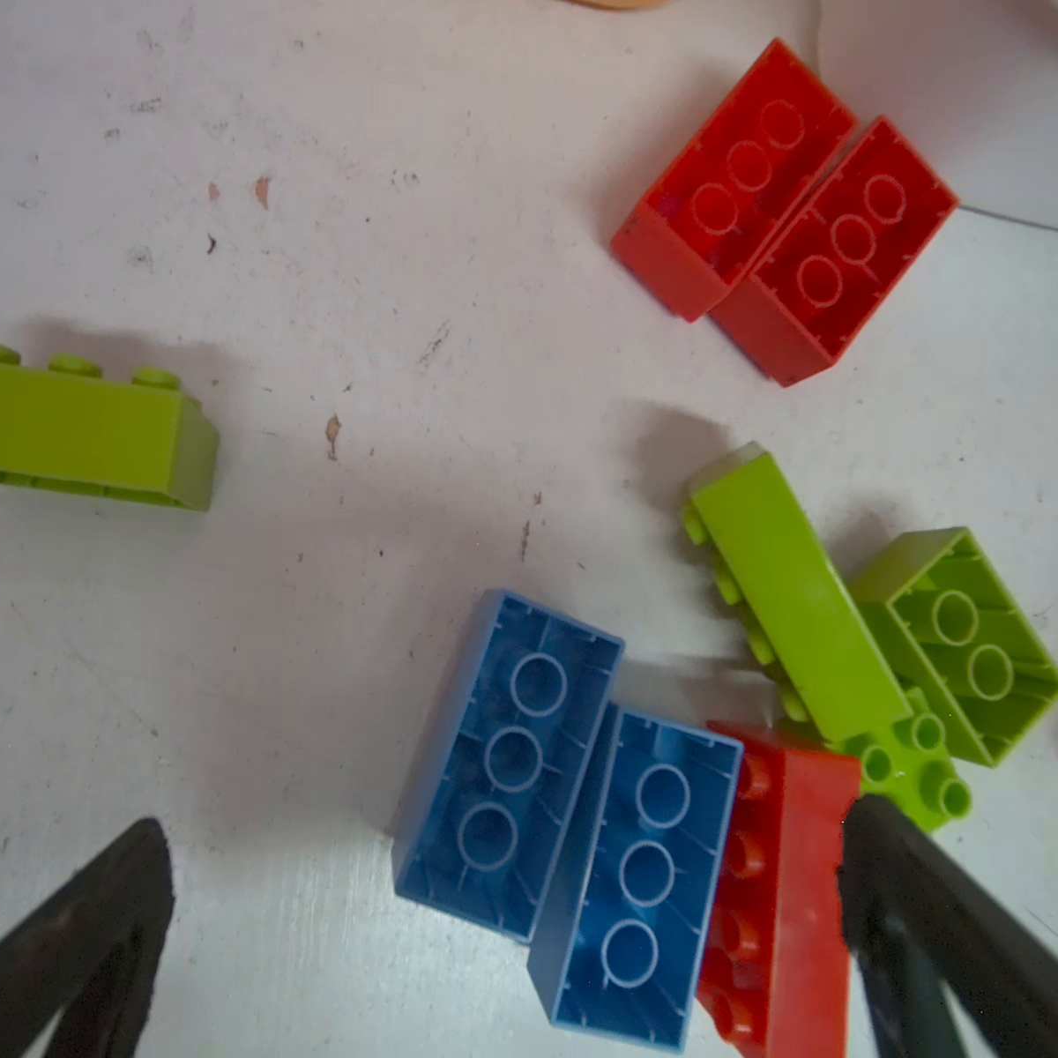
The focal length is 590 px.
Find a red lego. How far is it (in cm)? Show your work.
Location: (701, 226)
Edge pixels: (649, 289), (820, 83)
Size in the image = √((820 − 649)² + (289 − 83)²) = 268 px
Physical size ≈ 6.8 cm
Depth = focal length × physical size / size in the image = 590 × 6.8 / 268 = 15.0 cm
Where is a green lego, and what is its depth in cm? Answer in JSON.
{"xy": [942, 614], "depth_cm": 15.8}
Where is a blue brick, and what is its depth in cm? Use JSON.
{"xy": [495, 787], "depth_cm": 13.5}
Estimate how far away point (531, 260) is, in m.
0.166
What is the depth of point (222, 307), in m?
0.152
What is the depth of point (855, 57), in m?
0.167
